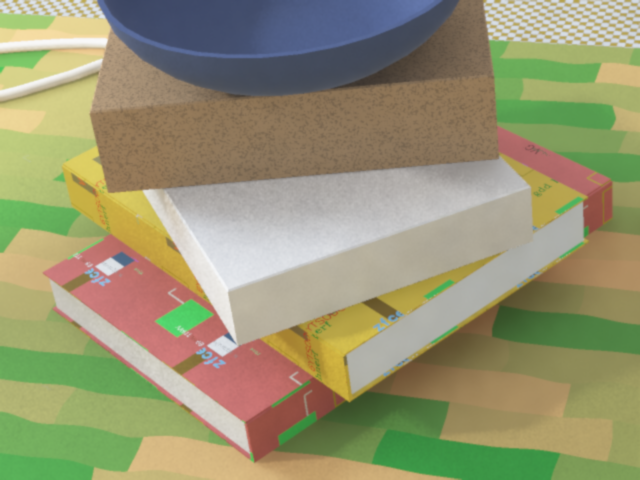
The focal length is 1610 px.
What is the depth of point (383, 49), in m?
0.70
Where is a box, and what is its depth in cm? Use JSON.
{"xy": [299, 129], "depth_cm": 76.0}
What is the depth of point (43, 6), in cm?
272.7
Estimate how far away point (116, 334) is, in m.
0.81
